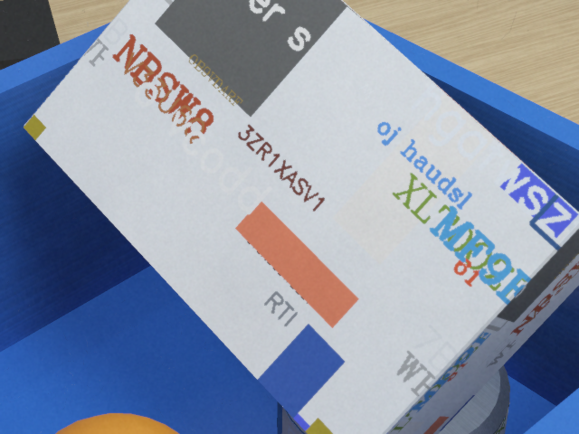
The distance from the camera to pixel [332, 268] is 426 mm.
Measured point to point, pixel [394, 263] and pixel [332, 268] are 20 mm apart.
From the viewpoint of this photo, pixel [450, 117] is 419 mm away.
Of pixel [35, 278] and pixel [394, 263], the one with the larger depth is pixel [35, 278].
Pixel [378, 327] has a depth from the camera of 418 mm.
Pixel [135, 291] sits 592 mm from the camera.
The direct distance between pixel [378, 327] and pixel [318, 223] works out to 38 mm.
